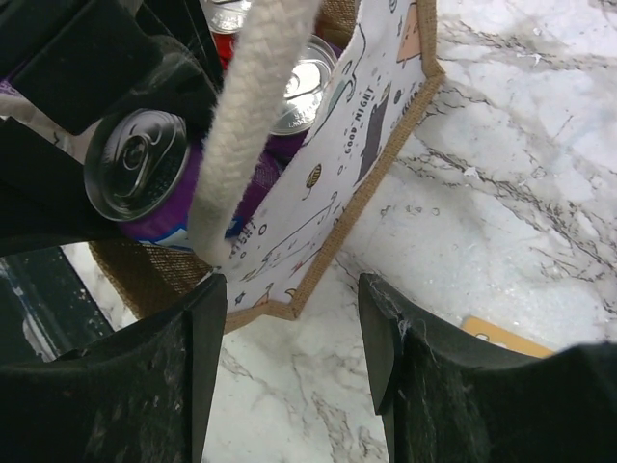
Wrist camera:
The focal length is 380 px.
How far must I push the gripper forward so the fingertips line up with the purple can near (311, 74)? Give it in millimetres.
97 mm along the approach axis.

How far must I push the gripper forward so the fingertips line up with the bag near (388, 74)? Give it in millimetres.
108 mm along the approach axis.

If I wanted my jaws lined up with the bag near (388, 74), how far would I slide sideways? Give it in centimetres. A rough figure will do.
It's 5 cm to the right.

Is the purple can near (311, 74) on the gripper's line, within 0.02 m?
nope

